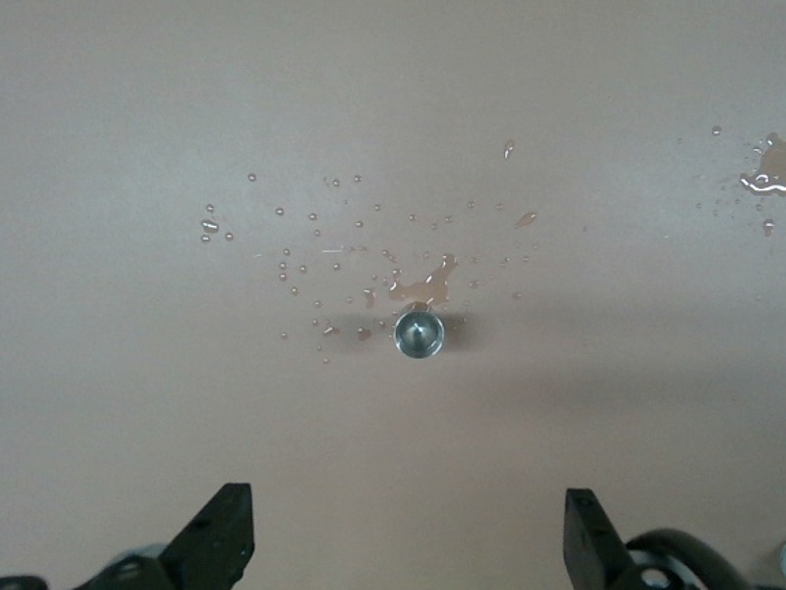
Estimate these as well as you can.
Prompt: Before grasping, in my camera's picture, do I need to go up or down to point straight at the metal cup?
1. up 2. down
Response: 1

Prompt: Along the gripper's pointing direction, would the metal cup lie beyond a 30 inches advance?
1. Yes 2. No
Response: 2

